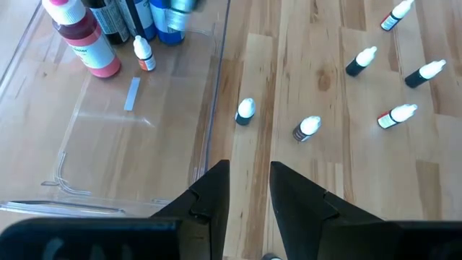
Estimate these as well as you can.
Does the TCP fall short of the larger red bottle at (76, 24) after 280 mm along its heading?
No.
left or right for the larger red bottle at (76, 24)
Left.
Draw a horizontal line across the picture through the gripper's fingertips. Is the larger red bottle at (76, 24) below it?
No.
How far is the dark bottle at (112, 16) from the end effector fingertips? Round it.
10 in.
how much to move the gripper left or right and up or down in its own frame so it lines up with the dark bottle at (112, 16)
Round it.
Left by 6 in; up by 4 in.
